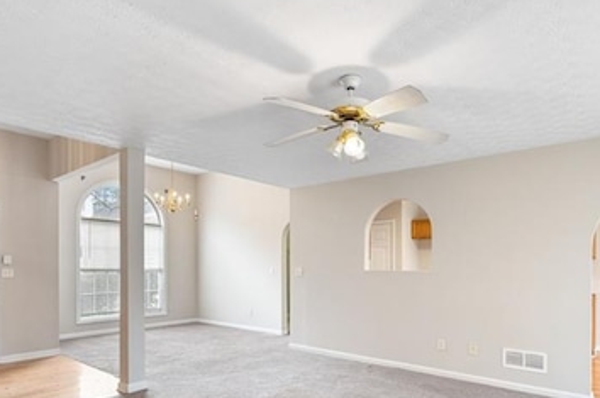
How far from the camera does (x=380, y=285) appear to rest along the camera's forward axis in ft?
16.9

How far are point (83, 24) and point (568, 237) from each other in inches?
164

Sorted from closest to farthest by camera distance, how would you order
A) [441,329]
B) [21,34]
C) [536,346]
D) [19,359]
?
[21,34]
[536,346]
[441,329]
[19,359]

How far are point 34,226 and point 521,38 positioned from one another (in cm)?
619

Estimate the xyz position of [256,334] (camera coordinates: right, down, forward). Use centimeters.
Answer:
(-77, 258, 733)

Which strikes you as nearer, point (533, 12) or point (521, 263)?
point (533, 12)

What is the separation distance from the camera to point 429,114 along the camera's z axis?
127 inches

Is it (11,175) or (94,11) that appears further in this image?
(11,175)

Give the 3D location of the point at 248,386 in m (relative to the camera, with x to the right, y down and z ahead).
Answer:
(-0.54, 2.05, 4.15)

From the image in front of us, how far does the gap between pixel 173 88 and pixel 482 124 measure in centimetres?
242

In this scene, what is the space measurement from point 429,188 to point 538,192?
3.94 feet

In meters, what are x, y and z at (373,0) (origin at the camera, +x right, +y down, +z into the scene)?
(0.34, -0.84, 1.91)

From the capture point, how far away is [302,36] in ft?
7.25

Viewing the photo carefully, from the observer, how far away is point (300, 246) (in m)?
6.19

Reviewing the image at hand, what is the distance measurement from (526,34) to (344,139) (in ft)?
3.47

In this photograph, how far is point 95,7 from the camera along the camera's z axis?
81.6 inches

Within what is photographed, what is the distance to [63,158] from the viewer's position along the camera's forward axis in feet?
19.1

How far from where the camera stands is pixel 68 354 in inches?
229

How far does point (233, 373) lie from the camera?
4.69m

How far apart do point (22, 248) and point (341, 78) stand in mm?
5286

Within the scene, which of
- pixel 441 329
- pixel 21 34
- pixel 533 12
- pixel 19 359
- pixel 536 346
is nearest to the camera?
pixel 533 12

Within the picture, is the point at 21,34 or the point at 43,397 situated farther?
the point at 43,397

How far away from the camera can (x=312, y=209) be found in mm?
6094
